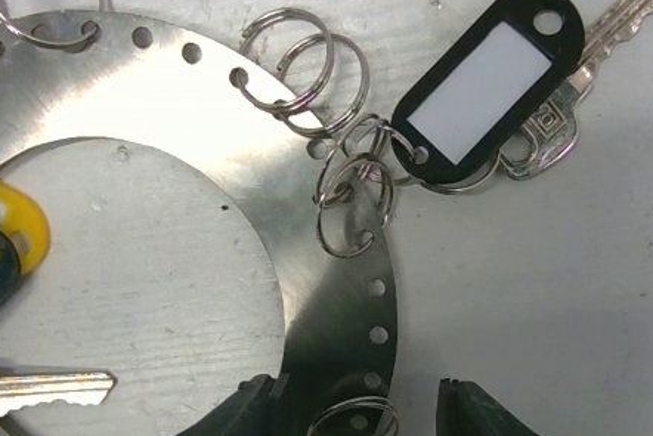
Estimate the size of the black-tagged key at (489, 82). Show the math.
Real span ≈ 4.8 cm
Edges: (407, 169), (568, 0)
Span in the image = √((568 - 407)² + (169 - 0)²) = 233 px
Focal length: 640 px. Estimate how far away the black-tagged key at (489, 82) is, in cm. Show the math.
Distance from the camera = focal length · real span / span in the image = 640 · 4.8 / 233 = 13.2 cm
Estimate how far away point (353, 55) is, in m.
0.141
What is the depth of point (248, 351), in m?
0.159
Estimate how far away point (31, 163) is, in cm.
15.1
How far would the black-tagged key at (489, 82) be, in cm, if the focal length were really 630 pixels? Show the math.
Distance from the camera = focal length · real span / span in the image = 630 · 4.8 / 233 = 13.0 cm
